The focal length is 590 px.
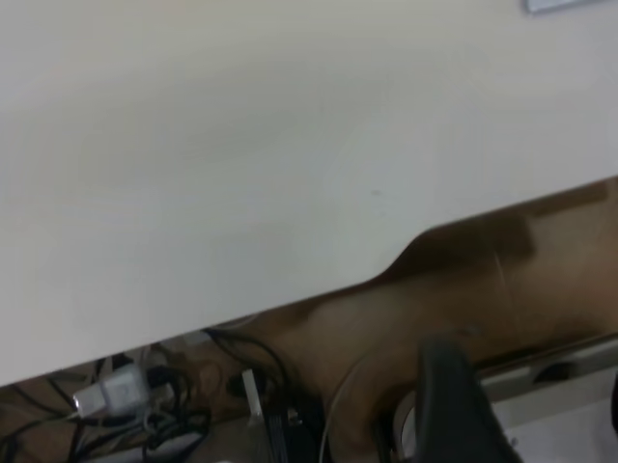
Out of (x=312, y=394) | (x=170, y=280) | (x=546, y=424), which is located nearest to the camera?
(x=170, y=280)

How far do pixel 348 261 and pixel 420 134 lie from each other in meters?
0.113

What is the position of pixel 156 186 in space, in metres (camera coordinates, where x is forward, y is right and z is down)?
(0.449, -0.120, -0.039)

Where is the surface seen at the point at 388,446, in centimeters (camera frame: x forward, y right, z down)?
(127.2, 15.6, 44.5)

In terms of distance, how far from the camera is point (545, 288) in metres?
1.301

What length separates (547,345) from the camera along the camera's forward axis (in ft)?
4.244

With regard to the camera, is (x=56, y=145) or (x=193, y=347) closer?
(x=56, y=145)

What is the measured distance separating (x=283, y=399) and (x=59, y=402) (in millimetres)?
478

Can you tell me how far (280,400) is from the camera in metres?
1.276

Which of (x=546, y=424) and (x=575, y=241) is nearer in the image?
(x=546, y=424)

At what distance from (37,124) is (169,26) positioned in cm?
12.6

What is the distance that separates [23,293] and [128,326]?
0.081 metres

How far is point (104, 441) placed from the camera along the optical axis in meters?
1.266

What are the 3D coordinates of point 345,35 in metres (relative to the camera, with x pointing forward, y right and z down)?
(0.462, 0.023, -0.158)

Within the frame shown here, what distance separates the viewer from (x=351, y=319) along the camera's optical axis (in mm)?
1294

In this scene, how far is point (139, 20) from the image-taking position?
464 millimetres

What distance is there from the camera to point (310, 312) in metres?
1.295

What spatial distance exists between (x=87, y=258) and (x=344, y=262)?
191 millimetres

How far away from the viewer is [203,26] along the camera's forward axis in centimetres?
46.3

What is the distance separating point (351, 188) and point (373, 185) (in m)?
0.016

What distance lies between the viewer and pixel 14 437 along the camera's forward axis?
4.171ft

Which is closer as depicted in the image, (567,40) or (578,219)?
(567,40)

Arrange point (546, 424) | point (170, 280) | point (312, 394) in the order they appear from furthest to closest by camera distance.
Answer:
1. point (312, 394)
2. point (546, 424)
3. point (170, 280)
